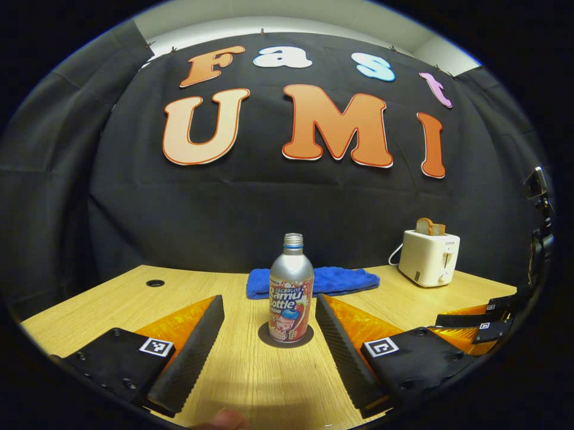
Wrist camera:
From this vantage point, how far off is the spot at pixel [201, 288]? I'd say 40.6 cm.
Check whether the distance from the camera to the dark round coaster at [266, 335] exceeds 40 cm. No.
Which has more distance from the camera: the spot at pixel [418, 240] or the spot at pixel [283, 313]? The spot at pixel [418, 240].
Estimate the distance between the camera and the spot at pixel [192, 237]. It's about 51.0 cm away.
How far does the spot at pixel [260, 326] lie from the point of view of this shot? Its depth is about 27.1 cm.
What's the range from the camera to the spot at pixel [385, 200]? 57.6 cm or so.
